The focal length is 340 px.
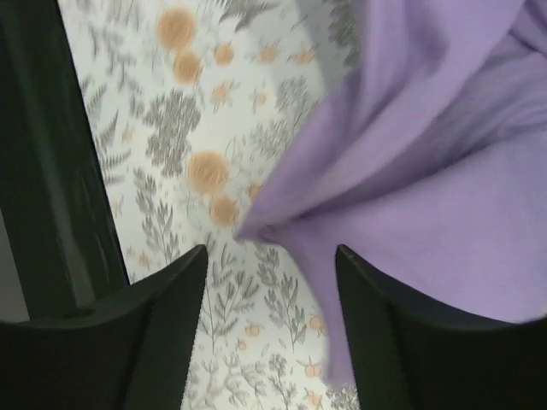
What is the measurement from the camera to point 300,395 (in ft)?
1.063

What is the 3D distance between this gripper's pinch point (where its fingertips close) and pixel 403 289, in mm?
66

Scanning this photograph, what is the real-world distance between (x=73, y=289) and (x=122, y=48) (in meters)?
0.255

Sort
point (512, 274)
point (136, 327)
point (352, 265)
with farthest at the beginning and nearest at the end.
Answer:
point (512, 274)
point (352, 265)
point (136, 327)

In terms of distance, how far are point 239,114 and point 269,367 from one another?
9.81 inches

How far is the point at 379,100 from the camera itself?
0.755 ft

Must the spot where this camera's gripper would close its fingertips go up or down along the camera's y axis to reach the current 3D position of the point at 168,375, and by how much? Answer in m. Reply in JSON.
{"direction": "down", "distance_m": 0.030}

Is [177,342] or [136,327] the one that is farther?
[177,342]

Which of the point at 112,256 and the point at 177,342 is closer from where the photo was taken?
the point at 177,342

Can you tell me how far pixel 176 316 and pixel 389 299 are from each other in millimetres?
64

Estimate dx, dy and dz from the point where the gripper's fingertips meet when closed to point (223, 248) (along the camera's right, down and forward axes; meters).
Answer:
(-0.048, 0.019, 0.181)

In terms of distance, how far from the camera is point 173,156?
33.4 cm

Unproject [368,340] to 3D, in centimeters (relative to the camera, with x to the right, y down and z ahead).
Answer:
(2.8, 3.9, 9.9)

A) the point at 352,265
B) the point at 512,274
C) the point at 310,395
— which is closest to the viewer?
the point at 352,265

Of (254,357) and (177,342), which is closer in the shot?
(177,342)

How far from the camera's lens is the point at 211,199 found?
0.330 metres

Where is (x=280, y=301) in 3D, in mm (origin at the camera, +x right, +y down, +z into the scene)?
(7, 89, 324)

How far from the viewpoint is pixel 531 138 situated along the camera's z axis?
0.886 feet

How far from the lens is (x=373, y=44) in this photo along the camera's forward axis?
0.221 metres

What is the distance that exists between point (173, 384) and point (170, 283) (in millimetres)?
32

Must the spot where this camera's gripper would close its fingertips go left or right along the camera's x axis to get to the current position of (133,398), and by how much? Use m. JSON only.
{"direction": "left", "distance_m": 0.031}

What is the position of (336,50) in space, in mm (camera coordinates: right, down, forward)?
(58, -148, 312)

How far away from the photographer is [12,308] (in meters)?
0.360

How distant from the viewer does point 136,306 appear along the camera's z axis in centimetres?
8.0

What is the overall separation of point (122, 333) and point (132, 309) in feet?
0.033

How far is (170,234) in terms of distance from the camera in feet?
1.103

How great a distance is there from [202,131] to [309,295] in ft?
0.623
